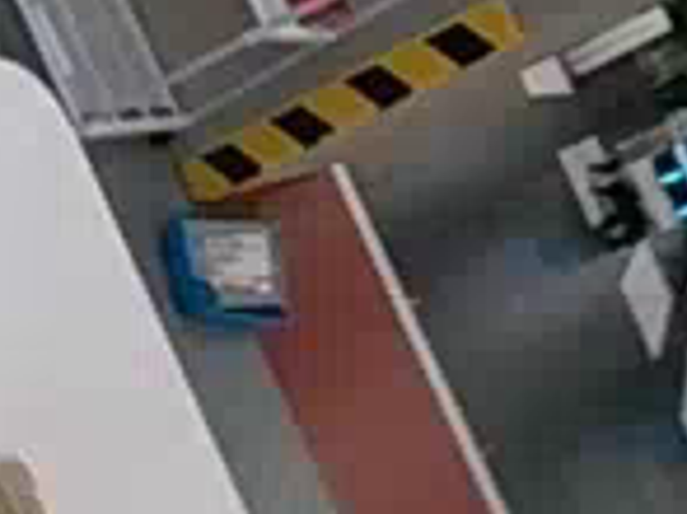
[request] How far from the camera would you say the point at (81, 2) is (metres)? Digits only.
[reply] 2.02
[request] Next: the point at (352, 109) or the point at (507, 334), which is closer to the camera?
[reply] point at (352, 109)
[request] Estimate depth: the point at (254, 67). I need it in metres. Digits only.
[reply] 2.10
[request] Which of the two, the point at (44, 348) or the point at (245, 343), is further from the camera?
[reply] point at (245, 343)
